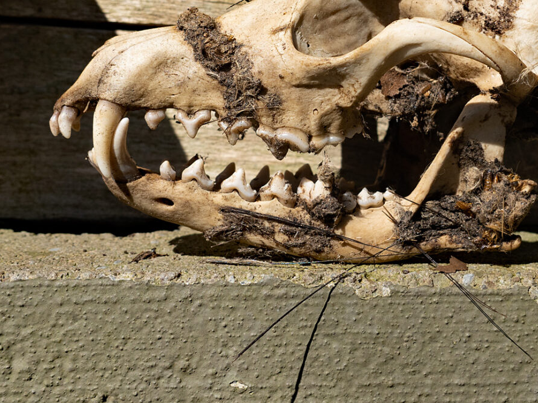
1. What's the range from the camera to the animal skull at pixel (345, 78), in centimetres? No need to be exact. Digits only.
18
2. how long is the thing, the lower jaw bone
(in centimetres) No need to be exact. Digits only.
11
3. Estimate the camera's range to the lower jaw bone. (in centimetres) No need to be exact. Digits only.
18
